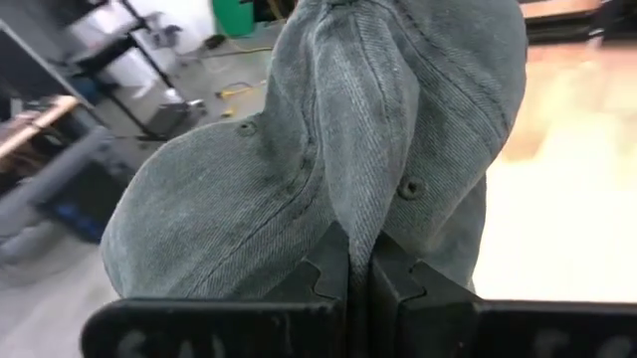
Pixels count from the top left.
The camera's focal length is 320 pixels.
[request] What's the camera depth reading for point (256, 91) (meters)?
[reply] 3.48 m
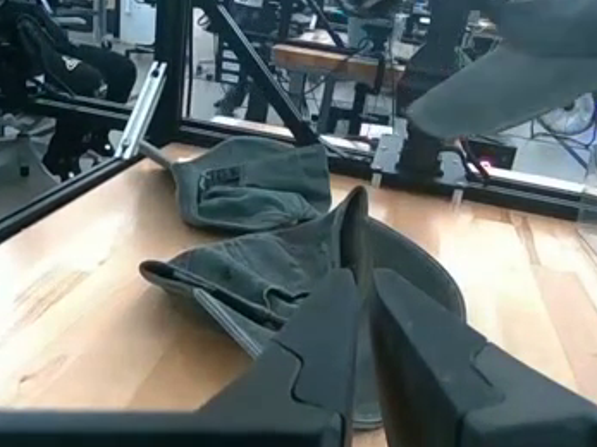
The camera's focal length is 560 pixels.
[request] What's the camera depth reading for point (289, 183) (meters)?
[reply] 0.71 m
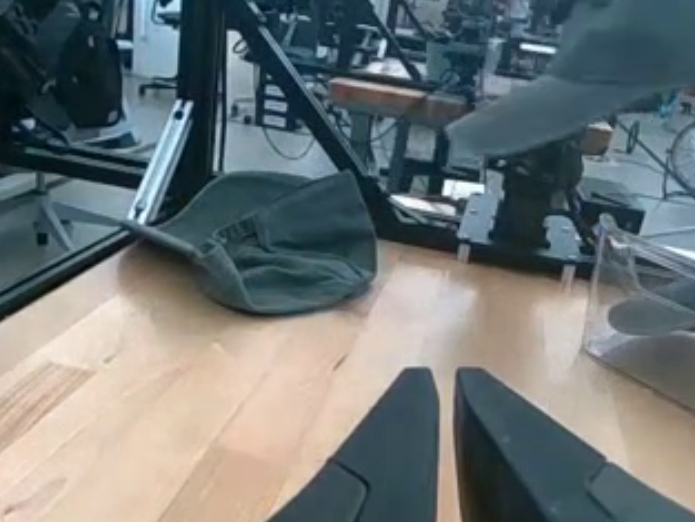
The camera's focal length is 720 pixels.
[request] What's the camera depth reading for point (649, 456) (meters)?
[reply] 0.46 m
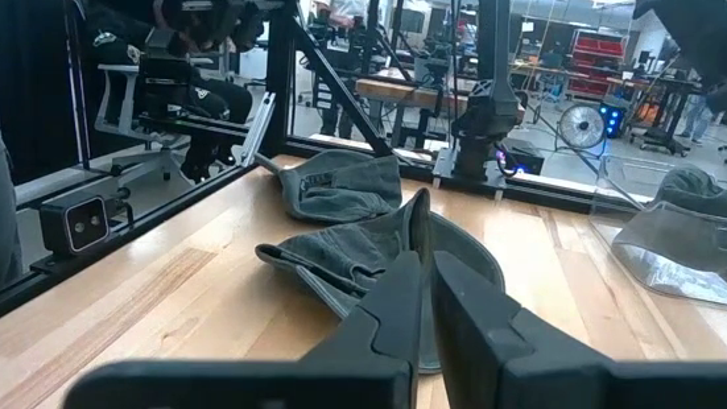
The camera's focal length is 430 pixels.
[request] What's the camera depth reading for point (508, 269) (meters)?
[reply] 0.54 m
